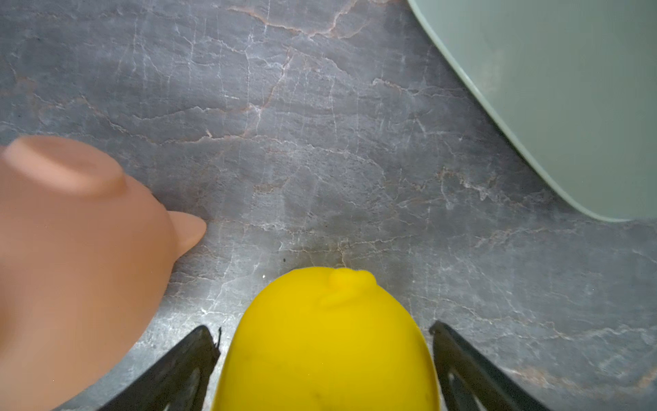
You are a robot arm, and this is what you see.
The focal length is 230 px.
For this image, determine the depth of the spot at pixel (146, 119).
173 mm
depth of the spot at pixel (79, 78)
176 mm
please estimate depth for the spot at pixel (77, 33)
177 mm
